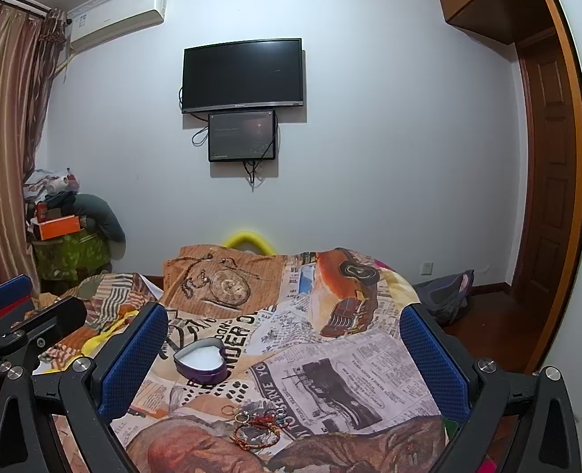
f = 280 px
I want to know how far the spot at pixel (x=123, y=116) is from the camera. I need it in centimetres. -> Approx. 151.0 cm.
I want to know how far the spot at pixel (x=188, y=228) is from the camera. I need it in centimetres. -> Approx. 169.9 cm.
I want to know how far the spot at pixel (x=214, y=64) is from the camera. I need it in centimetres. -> Approx. 136.9 cm.
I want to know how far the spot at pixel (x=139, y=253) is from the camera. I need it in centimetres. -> Approx. 174.8 cm.
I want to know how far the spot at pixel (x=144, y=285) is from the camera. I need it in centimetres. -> Approx. 109.8 cm.
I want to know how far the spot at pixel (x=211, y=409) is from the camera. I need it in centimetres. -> Approx. 32.2 cm.
